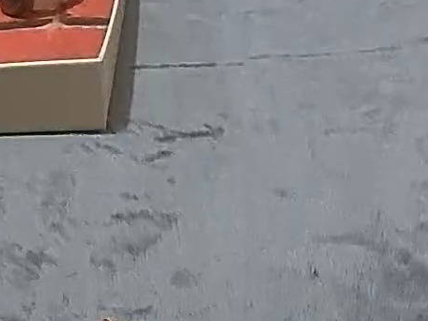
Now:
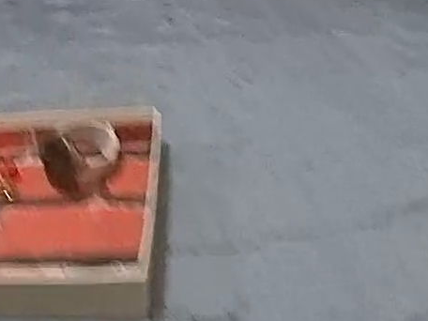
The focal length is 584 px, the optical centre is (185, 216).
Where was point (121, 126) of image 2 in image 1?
out of view
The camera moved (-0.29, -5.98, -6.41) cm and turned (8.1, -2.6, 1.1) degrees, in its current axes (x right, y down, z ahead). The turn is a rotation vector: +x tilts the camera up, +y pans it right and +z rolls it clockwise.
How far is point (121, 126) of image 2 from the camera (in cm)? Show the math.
Match in image 1: out of view, so can't triangulate
Estimated depth: about 51.3 cm
